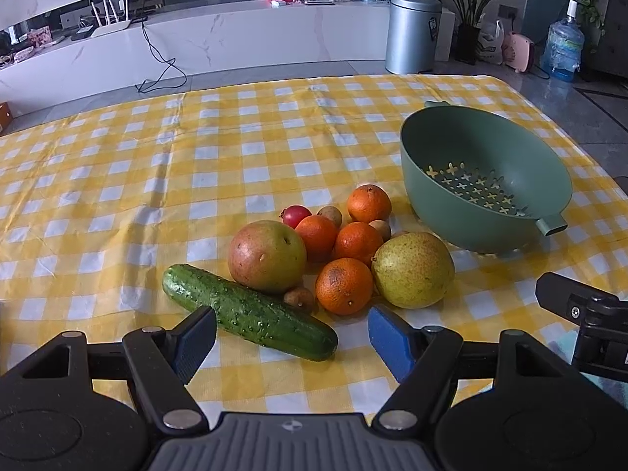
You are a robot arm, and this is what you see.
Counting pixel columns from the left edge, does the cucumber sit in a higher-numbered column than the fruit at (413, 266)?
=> No
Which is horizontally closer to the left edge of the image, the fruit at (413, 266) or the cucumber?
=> The cucumber
